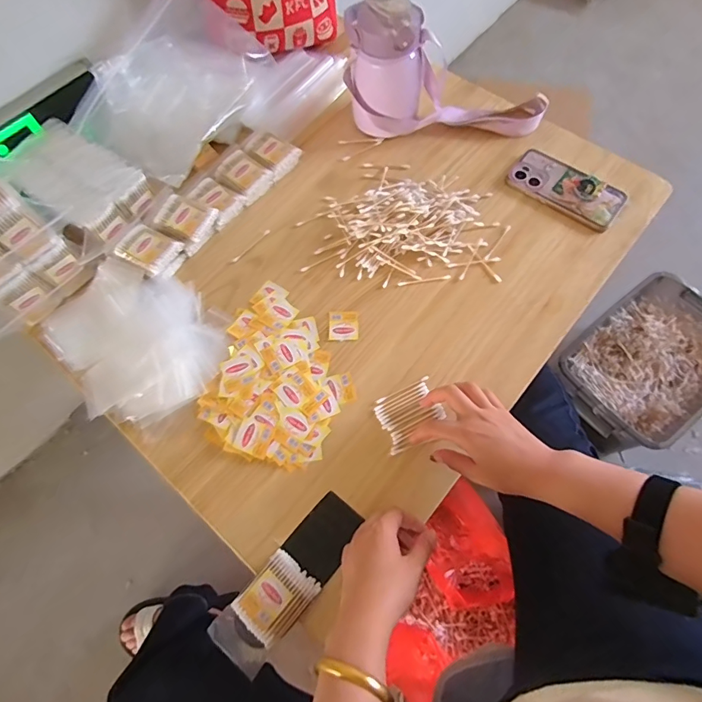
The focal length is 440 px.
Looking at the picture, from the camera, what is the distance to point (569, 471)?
0.395 m

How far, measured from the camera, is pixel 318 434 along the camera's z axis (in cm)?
53.2

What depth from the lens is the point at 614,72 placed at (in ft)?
4.567

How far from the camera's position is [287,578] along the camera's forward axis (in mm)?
464

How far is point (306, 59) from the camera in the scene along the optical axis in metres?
0.777

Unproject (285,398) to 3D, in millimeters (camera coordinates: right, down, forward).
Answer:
(-80, 59, 540)

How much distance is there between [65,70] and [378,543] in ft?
2.572

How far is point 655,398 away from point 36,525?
1.325 meters

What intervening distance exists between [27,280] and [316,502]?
460 millimetres

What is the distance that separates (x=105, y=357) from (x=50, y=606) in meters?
0.697

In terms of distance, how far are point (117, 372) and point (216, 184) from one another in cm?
30.0

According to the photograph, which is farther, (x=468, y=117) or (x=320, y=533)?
(x=468, y=117)

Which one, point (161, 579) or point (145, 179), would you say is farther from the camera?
point (161, 579)

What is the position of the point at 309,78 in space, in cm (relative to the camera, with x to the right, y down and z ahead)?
(-7.2, -47.3, 76.6)

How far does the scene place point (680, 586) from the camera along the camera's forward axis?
1.148ft

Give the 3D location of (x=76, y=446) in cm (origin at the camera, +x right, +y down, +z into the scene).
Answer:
(-62.3, 21.8, 100.3)

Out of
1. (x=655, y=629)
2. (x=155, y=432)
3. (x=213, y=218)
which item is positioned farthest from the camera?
(x=213, y=218)

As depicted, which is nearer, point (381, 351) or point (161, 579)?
point (381, 351)

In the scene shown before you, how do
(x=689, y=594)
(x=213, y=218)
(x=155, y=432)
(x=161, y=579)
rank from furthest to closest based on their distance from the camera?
(x=161, y=579) → (x=213, y=218) → (x=155, y=432) → (x=689, y=594)

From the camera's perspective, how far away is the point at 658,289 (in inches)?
38.12

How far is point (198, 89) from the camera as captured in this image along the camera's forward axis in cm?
64.7

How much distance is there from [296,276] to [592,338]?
2.264ft

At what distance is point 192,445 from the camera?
1.732 feet
